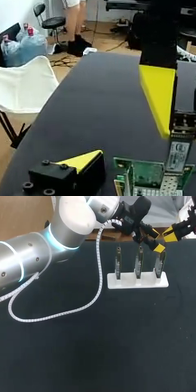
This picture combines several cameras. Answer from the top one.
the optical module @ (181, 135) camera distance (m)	0.101
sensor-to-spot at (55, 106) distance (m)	0.435
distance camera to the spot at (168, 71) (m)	0.112
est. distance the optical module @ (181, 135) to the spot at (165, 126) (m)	0.011
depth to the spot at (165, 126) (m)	0.104
